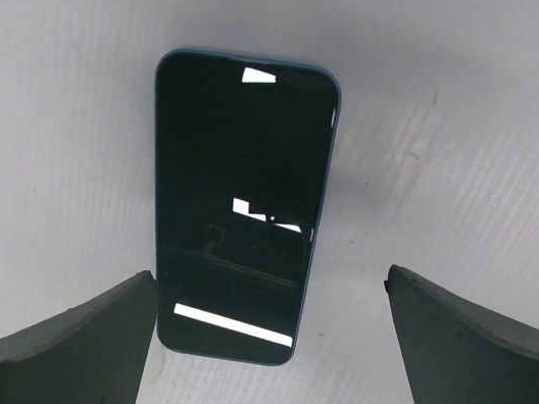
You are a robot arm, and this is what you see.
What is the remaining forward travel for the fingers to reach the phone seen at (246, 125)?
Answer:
1.9 in
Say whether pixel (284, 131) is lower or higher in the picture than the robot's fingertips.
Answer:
higher
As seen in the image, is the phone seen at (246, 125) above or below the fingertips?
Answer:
above
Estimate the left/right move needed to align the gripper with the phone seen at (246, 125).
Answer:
left 0.4 in
